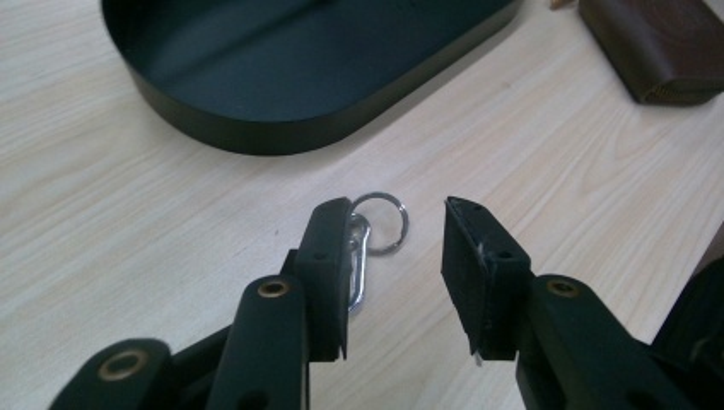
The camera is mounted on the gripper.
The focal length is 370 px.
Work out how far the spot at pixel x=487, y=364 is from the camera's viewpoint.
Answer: 17 cm
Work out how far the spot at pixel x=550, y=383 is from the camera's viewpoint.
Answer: 7 cm
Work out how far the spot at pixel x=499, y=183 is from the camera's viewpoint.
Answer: 21 cm
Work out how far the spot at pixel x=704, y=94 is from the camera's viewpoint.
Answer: 25 cm
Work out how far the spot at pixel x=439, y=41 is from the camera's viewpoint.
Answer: 24 cm
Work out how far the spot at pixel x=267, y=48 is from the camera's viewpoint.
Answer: 21 cm
